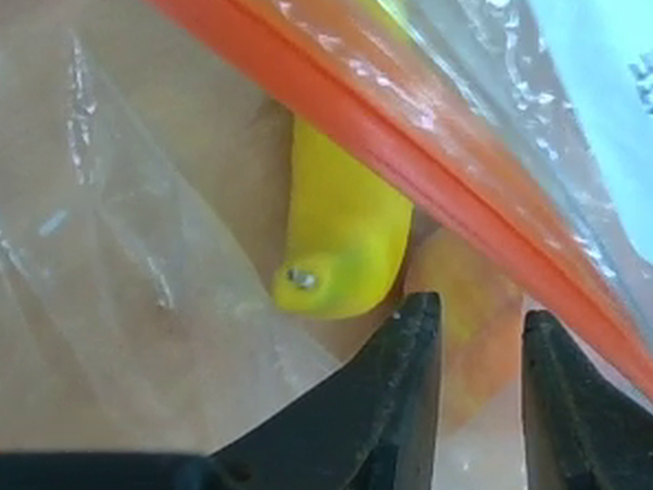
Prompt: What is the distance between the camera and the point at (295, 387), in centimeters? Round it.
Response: About 26 cm

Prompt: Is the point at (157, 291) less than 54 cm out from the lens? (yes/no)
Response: Yes

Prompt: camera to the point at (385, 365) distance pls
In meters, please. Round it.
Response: About 0.11 m

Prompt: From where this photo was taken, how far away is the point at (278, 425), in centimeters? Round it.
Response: About 9 cm

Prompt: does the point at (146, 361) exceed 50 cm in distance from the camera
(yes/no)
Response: No

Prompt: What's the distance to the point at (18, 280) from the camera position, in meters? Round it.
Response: About 0.24 m

